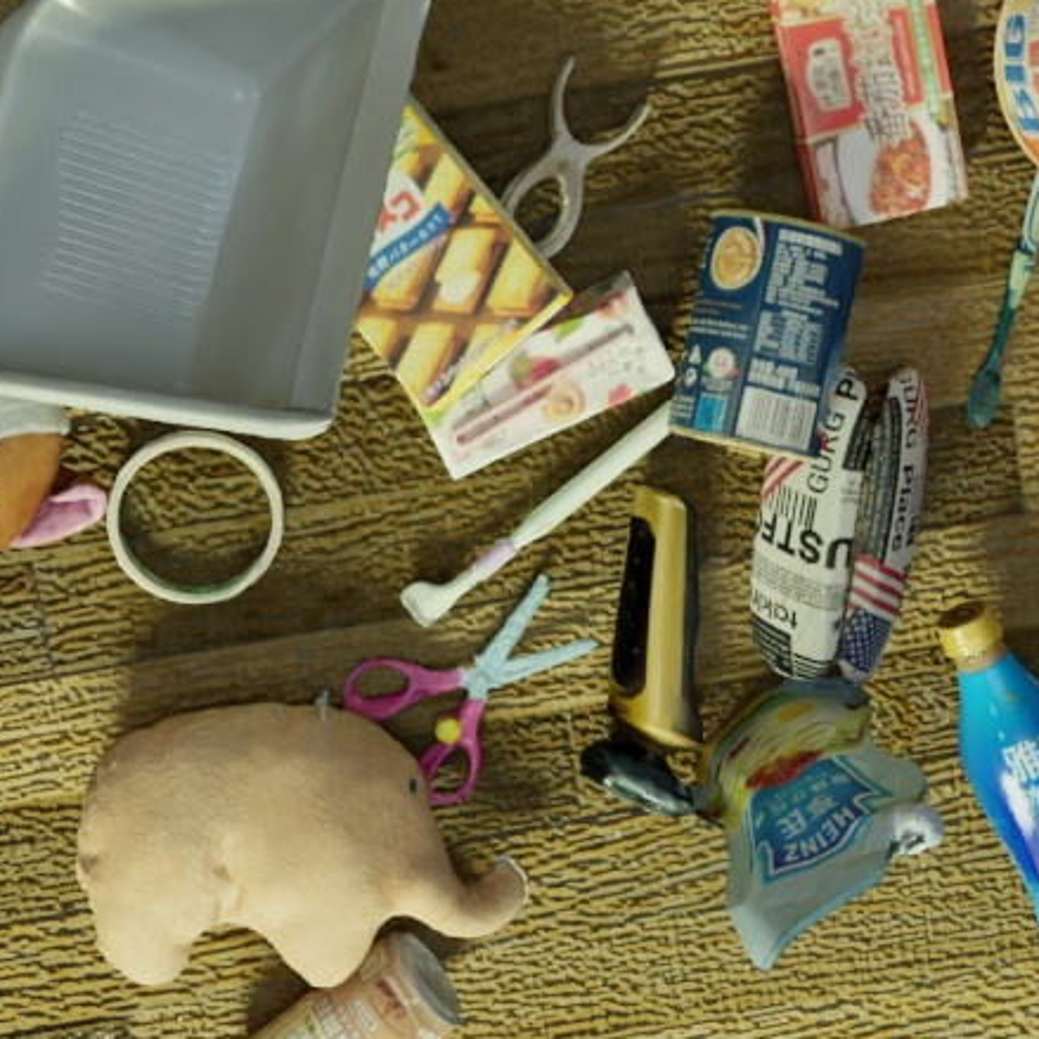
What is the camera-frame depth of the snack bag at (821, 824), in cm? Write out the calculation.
Edges: (728, 912), (920, 769)
Real size across the view: about 11.4 cm
Size in pixels = sqrt((920 - 728)^2 + (912 - 769)^2) = 239 px
Focal length: about 2170 px
Depth = focal length * real size / size in pixels = 2170 * 11.4 / 239 = 103.5 cm
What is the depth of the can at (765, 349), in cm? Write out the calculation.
Edges: (792, 217), (744, 450)
Real size across the view: about 11.3 cm
Size in pixels = sqrt((792 - 744)^2 + (450 - 217)^2) = 238 px
Depth = focal length * real size / size in pixels = 2170 * 11.3 / 238 = 103.0 cm
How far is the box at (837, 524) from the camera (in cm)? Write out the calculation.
Edges: (900, 369), (845, 679)
Real size across the view: about 15.7 cm
Size in pixels = sqrt((900 - 845)^2 + (679 - 369)^2) = 315 px
Depth = focal length * real size / size in pixels = 2170 * 15.7 / 315 = 108.2 cm
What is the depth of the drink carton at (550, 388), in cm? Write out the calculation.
Edges: (429, 435), (655, 325)
Real size across the view: about 12.2 cm
Size in pixels = sqrt((655 - 429)^2 + (435 - 325)^2) = 251 px
Depth = focal length * real size / size in pixels = 2170 * 12.2 / 251 = 105.5 cm
